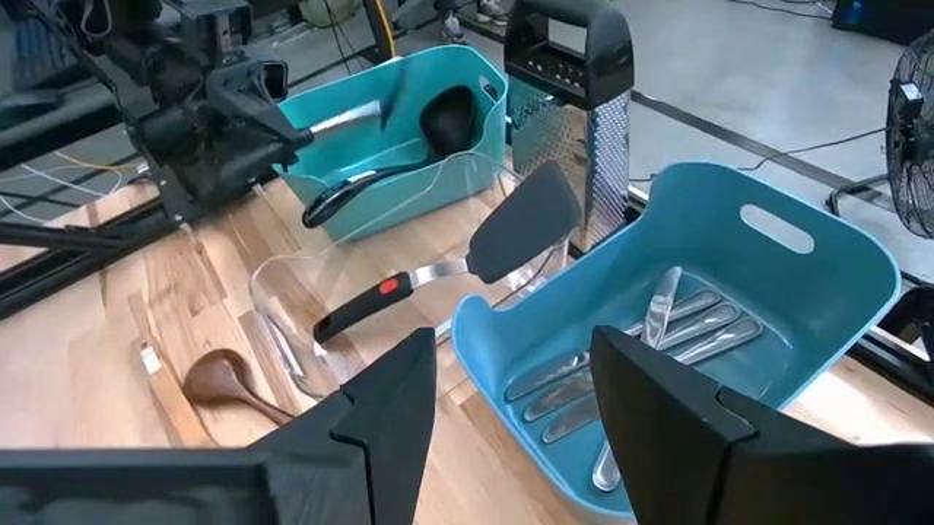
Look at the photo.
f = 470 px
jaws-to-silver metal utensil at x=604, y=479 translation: right 8.5 cm, down 21.8 cm, forward 17.6 cm
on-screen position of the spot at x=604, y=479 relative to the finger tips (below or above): below
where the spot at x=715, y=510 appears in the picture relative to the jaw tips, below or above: below
